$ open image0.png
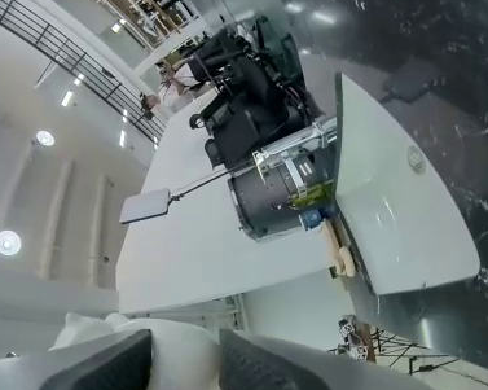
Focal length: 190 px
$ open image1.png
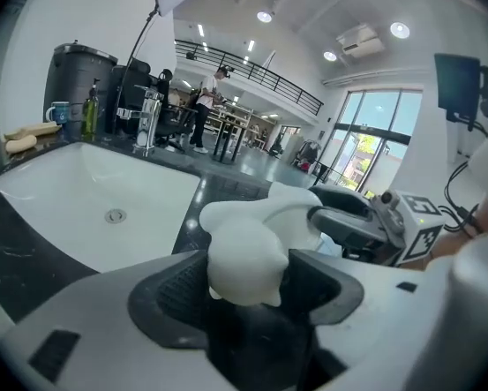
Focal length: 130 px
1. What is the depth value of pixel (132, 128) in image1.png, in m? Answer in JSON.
{"answer_m": 1.06}
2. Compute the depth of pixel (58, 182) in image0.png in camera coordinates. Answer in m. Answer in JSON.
{"answer_m": 4.21}
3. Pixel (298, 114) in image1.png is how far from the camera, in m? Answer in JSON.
{"answer_m": 5.03}
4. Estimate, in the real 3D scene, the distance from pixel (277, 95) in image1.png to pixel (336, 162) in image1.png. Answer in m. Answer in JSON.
{"answer_m": 3.72}
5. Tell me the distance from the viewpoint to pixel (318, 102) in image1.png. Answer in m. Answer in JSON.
{"answer_m": 4.83}
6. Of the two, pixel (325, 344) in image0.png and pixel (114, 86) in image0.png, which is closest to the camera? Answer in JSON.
{"answer": "pixel (325, 344) in image0.png"}
